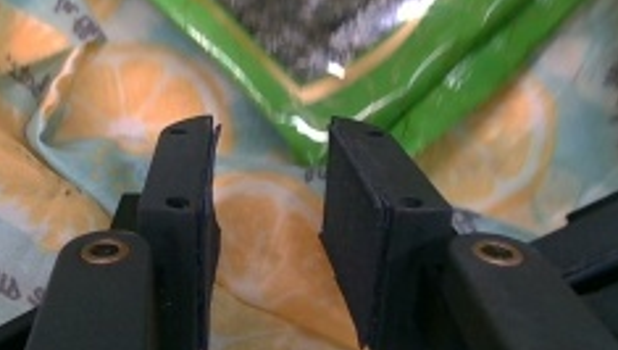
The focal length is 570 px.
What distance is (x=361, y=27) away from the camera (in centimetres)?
13.6

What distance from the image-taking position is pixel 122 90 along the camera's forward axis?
0.14m

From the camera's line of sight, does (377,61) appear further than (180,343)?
Yes

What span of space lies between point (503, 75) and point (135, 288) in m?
0.11

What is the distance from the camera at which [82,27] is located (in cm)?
13.1

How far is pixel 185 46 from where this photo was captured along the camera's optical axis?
0.15 meters

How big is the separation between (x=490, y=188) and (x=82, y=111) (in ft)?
0.33

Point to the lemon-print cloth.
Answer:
(6, 75)

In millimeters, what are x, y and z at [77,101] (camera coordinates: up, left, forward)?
(19, 59, 139)

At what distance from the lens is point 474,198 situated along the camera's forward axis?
13.8 centimetres

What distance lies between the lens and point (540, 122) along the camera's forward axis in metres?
0.14

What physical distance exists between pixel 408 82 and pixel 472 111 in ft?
0.07

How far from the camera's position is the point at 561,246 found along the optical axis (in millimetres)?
98

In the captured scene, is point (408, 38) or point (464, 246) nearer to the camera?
point (464, 246)

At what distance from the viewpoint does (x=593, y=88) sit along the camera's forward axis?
0.479 feet

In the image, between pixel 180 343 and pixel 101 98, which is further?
pixel 101 98

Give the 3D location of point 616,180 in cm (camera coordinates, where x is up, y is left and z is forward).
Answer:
(-0.1, -7.0, 14.0)
